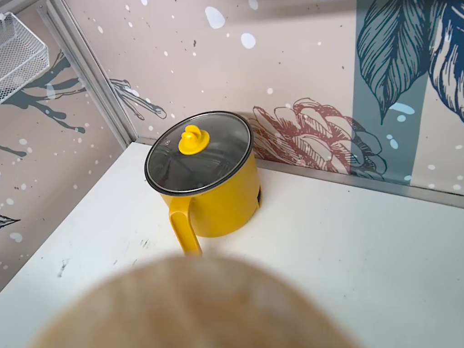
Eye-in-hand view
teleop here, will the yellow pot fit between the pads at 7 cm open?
No.
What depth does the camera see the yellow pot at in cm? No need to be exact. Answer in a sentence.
Relative to the camera, the yellow pot sits at a depth of 43 cm.
